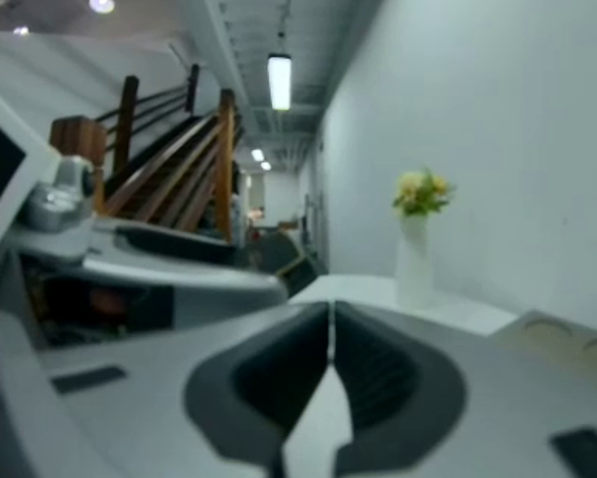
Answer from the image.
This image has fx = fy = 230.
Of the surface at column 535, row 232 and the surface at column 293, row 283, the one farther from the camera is the surface at column 535, row 232.
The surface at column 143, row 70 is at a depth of 107.4 in.
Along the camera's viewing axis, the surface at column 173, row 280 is 3.4 in out.
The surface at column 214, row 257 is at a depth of 7.2 in.
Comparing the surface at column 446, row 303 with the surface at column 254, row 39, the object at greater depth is the surface at column 254, row 39.
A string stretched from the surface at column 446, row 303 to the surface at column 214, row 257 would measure 22.2 in.
